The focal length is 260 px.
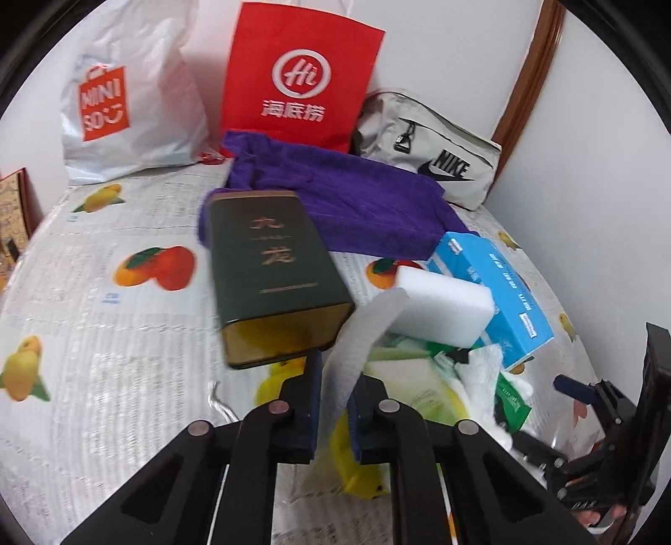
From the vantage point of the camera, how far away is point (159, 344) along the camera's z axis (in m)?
0.154

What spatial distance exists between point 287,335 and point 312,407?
0.073m

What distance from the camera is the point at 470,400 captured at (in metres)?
0.154

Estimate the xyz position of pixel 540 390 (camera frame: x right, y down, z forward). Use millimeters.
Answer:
(251, 120, 215)

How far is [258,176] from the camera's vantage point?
317 millimetres

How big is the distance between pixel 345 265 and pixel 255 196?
0.114 m

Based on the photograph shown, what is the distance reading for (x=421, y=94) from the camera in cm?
44.5

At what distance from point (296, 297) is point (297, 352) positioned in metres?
0.056

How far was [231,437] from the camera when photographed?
0.220ft

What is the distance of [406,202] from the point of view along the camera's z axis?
15.71 inches

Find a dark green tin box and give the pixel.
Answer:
[275, 268]

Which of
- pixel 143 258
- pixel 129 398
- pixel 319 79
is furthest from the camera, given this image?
pixel 319 79

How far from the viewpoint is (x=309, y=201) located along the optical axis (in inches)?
12.02

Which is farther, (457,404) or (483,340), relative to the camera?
(483,340)

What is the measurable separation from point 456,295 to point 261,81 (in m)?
0.383

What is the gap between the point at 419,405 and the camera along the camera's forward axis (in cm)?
12.1

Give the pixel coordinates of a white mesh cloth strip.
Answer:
[365, 336]

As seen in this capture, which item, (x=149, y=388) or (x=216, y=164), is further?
(x=216, y=164)

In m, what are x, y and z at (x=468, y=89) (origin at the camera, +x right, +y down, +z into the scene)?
(0.353, -0.517, 0.438)
